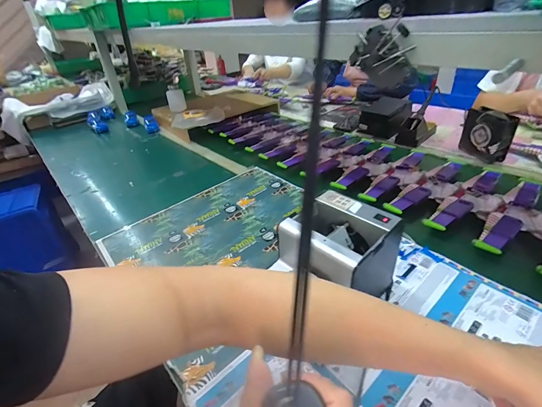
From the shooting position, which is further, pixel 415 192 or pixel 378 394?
pixel 415 192

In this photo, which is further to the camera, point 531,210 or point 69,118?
point 69,118

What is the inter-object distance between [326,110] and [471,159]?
0.64m

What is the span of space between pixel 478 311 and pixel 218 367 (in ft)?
1.26

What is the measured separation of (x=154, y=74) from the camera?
1720 mm

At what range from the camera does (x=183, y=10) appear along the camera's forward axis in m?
1.16

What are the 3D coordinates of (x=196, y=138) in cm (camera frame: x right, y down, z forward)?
(-28.2, -24.8, 110.8)

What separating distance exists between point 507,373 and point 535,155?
2.525 ft

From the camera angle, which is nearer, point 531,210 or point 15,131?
point 531,210

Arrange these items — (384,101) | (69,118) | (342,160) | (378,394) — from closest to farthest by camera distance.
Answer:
(378,394) → (342,160) → (384,101) → (69,118)

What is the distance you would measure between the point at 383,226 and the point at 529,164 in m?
0.64

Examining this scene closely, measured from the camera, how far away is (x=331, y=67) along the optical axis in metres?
1.52

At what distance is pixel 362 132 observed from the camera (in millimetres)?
1006

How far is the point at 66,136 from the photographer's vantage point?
141.5 centimetres

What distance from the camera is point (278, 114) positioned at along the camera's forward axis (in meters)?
1.23

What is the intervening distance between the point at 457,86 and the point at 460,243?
2.14 m

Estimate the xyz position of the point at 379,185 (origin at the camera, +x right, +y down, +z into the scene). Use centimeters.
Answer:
(26.1, -4.2, 69.6)

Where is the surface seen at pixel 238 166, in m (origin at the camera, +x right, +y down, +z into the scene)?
(-0.105, -0.120, 0.946)

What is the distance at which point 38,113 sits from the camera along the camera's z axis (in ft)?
4.78

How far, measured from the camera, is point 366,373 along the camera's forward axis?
372 mm

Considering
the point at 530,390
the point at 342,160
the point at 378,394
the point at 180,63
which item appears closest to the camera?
the point at 530,390

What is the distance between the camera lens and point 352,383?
0.36 meters

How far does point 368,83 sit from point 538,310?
44.35 inches
